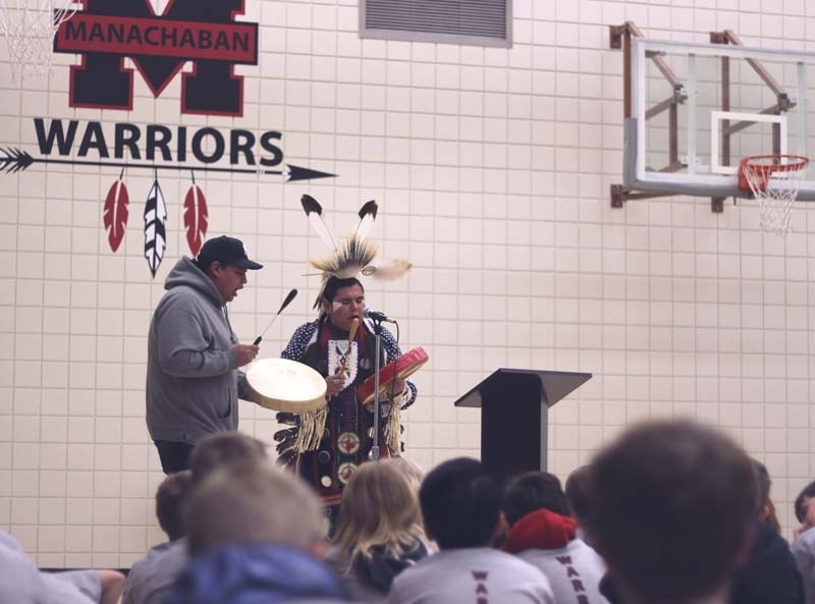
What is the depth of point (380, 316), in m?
11.16
